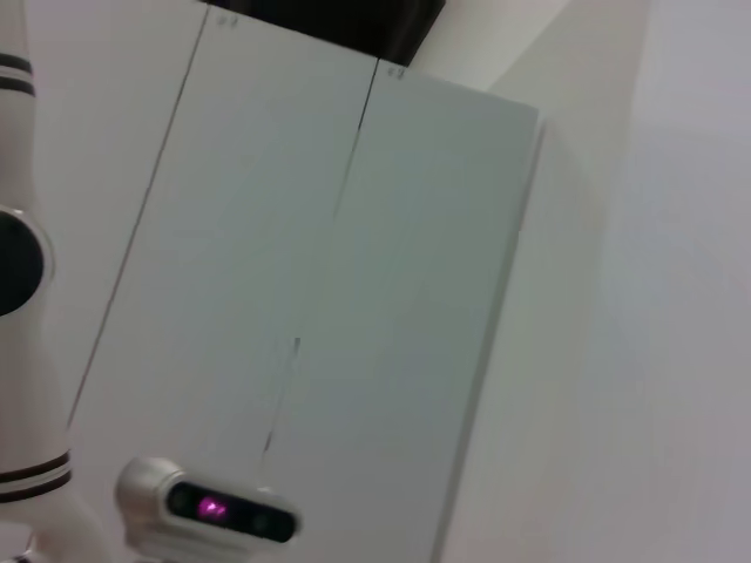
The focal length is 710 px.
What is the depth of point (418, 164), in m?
1.420
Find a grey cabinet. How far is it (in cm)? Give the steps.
Position in the image: (352, 293)
Endpoints: (127, 264), (479, 376)
Size in pixels = √((479 − 127)² + (376 − 264)²) = 369 px
True size ≈ 71.0 cm
Distance from the camera = focal length × true size / size in pixels = 710 × 71.0 / 369 = 136.6 cm
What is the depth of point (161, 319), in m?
1.354
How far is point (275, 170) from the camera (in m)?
1.394
